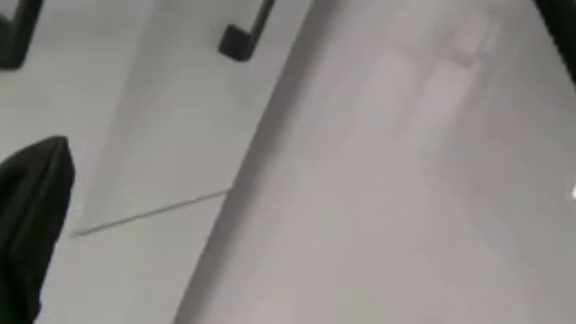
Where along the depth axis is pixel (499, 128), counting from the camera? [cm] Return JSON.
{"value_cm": 62.2}
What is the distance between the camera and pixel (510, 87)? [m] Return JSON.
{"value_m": 0.613}
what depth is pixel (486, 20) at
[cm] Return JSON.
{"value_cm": 61.3}
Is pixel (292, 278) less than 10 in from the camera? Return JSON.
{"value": false}
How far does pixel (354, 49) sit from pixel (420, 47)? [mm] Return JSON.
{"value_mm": 59}
